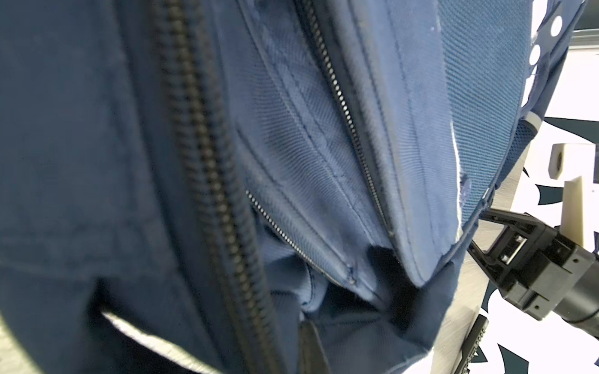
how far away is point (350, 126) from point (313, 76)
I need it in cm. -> Best guess: 1.9 centimetres.
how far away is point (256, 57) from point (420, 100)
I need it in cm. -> Best guess: 5.6 centimetres.
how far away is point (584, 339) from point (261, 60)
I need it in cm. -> Best guess: 84.7 centimetres.
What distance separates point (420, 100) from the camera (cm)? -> Somewhere near 9.5 centimetres.
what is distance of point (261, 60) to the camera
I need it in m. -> 0.071 metres, roughly.
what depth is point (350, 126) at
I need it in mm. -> Roughly 89 millimetres.
